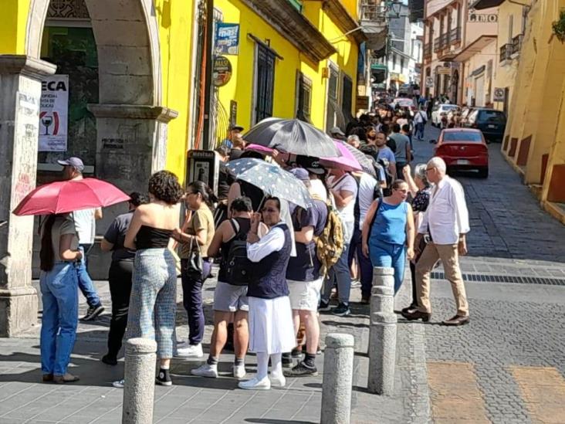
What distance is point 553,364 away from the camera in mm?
9406

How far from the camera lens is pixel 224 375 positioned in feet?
27.5

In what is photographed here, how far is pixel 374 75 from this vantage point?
5916 cm

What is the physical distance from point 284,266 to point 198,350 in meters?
1.63

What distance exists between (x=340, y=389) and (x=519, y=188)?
74.2 feet

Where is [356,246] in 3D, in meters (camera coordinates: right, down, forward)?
(0.91, 0.43, 12.48)

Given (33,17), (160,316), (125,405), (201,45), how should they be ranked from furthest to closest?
(201,45) > (33,17) > (160,316) > (125,405)

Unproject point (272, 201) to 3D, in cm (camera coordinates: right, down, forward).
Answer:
(-8, -8, 791)

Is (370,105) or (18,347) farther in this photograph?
(370,105)

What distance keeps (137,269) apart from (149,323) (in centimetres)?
43

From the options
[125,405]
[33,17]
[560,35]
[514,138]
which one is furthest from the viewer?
[514,138]

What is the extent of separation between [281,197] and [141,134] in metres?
5.91

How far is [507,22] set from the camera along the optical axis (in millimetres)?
51562

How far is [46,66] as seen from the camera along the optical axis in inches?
390

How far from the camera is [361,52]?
40250mm

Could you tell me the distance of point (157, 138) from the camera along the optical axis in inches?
527

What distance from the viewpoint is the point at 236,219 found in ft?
27.2

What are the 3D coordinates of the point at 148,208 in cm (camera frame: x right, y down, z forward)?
(-103, -3, 774)

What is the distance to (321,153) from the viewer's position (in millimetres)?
9594

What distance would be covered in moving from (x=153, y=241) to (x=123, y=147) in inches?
234

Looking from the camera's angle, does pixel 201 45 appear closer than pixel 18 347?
No

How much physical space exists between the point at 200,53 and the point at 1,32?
5.99 m

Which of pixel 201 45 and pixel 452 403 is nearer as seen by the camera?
pixel 452 403
